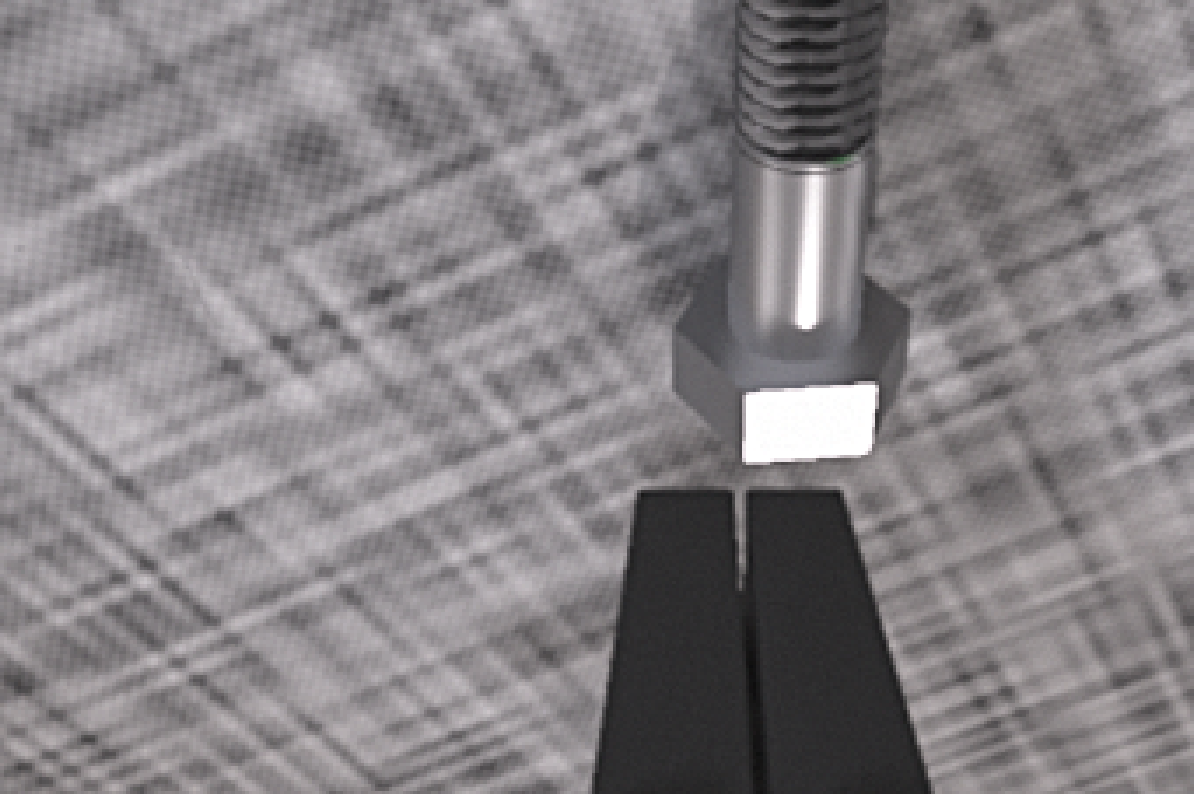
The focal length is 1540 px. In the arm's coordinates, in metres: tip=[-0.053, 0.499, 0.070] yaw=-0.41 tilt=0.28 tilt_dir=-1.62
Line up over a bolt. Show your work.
Bolt: at (803, 124)
Where the gripper would land: (657, 138)
Offset right in the image: about 0.014 m
Offset up in the image: about 0.014 m
Image right, in the arm's axes = (cos(yaw), sin(yaw)) = (cos(-0.41), sin(-0.41)) = (0.917, -0.399)
Image up, in the arm's axes = (-sin(yaw), cos(yaw)) = (0.399, 0.917)
Move = offset right * image right + offset up * image up = 0.014 * (0.917, -0.399) + 0.014 * (0.399, 0.917) = (0.018, 0.007) m
Goal = tip + move = (-0.053, 0.499) + (0.018, 0.007) = (-0.035, 0.506) m
Length of the move = sqrt(0.018^2 + 0.007^2) = 0.019 m
Already lined up (within 0.02 m)? 0.019 < 0.02, so yes
